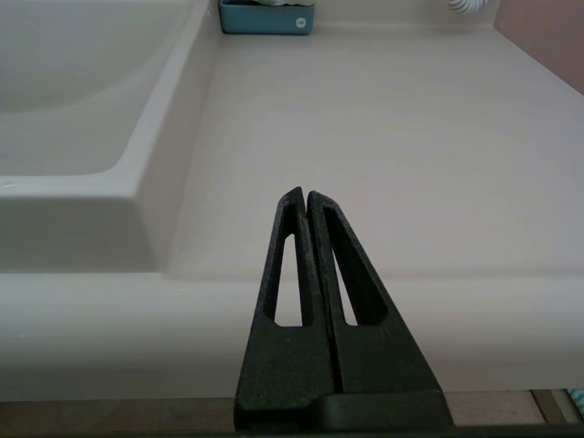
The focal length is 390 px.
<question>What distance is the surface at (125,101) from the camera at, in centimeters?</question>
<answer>44.1 centimeters</answer>
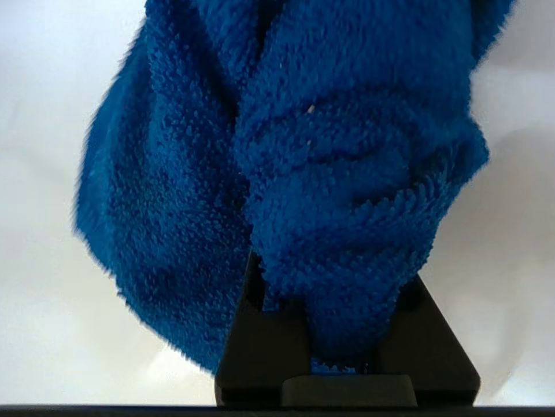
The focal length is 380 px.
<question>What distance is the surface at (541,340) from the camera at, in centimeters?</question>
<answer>13.8 centimeters</answer>
